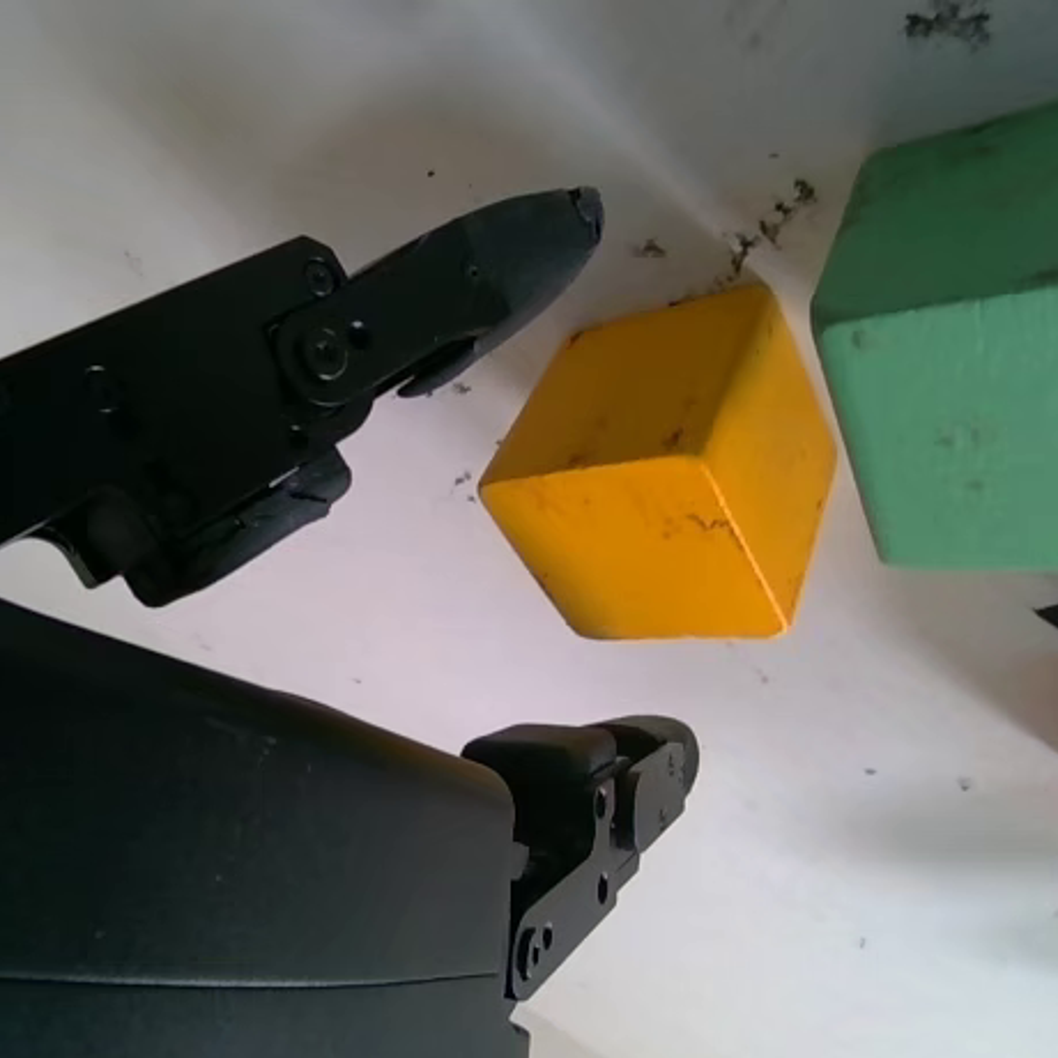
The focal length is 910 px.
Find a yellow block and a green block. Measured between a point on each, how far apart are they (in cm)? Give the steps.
Yellow block: at (663, 495), depth ≈ 14.7 cm
Green block: at (994, 355), depth ≈ 11.5 cm
Gap across the image ≈ 3.8 cm
Depth gap = 14.7 - 11.5 = 3.2 cm
Distance = √(gap across the image² + depth gap²) = √(3.8² + 3.2²) = 5.0 cm
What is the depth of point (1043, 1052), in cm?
36.2
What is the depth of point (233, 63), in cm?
18.6
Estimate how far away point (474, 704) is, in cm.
35.5
